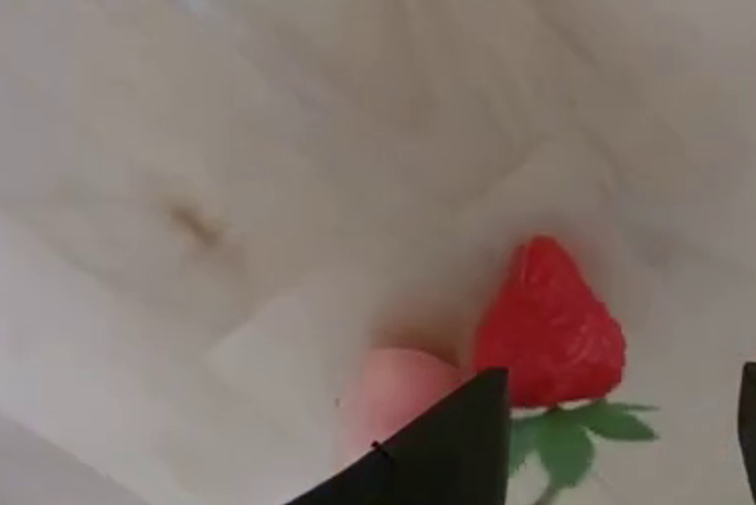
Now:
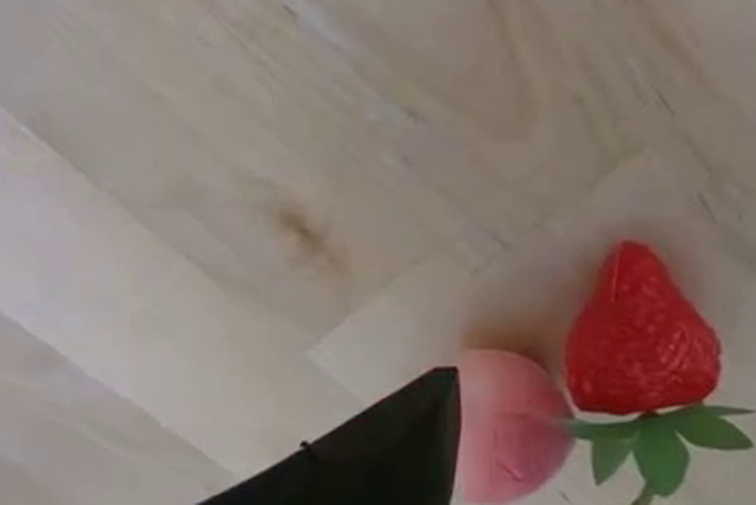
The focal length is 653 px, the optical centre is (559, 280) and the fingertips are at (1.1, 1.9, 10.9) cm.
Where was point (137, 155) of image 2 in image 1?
[12, 149]
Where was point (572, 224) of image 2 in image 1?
[475, 217]
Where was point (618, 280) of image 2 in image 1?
[527, 275]
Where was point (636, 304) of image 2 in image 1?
[544, 299]
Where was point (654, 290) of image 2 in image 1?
[561, 284]
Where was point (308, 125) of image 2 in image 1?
[201, 116]
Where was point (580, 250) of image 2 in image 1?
[483, 243]
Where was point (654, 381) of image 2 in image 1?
[561, 374]
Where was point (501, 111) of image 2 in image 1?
[401, 103]
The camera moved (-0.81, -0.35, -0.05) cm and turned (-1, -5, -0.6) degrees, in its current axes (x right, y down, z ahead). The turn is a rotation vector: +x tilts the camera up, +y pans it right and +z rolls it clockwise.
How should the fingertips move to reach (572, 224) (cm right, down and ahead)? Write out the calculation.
Same point in image 1: (475, 217)
Lens distortion: small
With the camera's turn undone = (475, 217) rotated by (1, 5, 0.6) degrees = (533, 205)
Parallax in x = 533 − 572 = -39 px
Pixels from centre = 533 − 559 = -26 px
Depth = (focal length × move right − pixels from centre × move ahead) ÷ parallax = (653 × (-0.81) − (-26) × (-0.05)) ÷ (-39) = (-528.93 − 1.3) ÷ (-39) = -530.23 ÷ (-39) = 13.6 cm
Right of the camera = (x − centre x) × depth ÷ focal length = (572 − 559) × 13.6 ÷ 653 = 0.3 cm
Down from the camera = (y − centre y) × depth ÷ focal length = (224 − 280) × 13.6 ÷ 653 = -1.2 cm
From the fingertips = (right, down, depth) − fingertips = (0.3, -1.2, 13.6) − (1.1, 1.9, 10.9) = (-0.8, -3.1, 2.7) cm
Between the fingers? no
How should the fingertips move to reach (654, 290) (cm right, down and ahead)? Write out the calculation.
Same point in image 1: (561, 284)
Lens distortion: small
With the camera's turn undone = (561, 284) rotated by (1, 5, 0.6) degrees = (618, 273)
Parallax in x = 618 − 654 = -36 px
Pixels from centre = 618 − 559 = 59 px
Depth = (focal length × move right − pixels from centre × move ahead) ÷ parallax = (653 × (-0.81) − 59 × (-0.05)) ÷ (-36) = (-528.93 − (-2.95)) ÷ (-36) = -525.98 ÷ (-36) = 14.6 cm
Right of the camera = (x − centre x) × depth ÷ focal length = (654 − 559) × 14.6 ÷ 653 = 2.1 cm
Down from the camera = (y − centre y) × depth ÷ focal length = (290 − 280) × 14.6 ÷ 653 = 0.2 cm
From the fingertips = (right, down, depth) − fingertips = (2.1, 0.2, 14.6) − (1.1, 1.9, 10.9) = (1.0, -1.7, 3.7) cm
Between the fingers? no
